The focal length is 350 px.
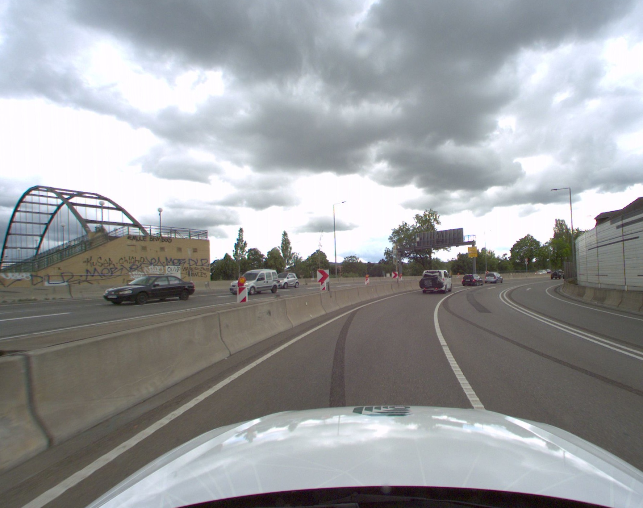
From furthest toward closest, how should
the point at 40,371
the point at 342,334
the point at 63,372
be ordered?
the point at 342,334
the point at 63,372
the point at 40,371

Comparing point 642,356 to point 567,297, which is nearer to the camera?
point 642,356

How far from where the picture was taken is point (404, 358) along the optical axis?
627 centimetres

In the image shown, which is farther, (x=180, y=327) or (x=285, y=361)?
(x=285, y=361)

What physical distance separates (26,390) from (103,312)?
43.4 feet

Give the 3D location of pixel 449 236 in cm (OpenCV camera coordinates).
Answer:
(2168, -290, 5641)

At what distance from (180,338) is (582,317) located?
517 inches

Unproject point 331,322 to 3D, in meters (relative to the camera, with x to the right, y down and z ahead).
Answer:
(0.39, 2.15, 11.11)

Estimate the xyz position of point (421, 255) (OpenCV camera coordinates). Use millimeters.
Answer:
(22291, 424, 74662)

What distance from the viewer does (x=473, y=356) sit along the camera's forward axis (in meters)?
6.25

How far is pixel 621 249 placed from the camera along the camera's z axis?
18.1 meters

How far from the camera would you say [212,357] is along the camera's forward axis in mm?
6309

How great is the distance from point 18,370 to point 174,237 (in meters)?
30.7

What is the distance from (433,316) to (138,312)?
38.1 feet

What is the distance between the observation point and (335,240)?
5025 centimetres

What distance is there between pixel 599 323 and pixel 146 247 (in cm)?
3099

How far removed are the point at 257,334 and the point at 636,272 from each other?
20.0 m

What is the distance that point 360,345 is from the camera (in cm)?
754

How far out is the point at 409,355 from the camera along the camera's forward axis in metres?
6.50

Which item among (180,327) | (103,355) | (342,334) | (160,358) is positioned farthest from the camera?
(342,334)

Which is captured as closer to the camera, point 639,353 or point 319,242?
point 639,353

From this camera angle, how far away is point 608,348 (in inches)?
257

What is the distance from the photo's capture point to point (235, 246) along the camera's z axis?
3997cm
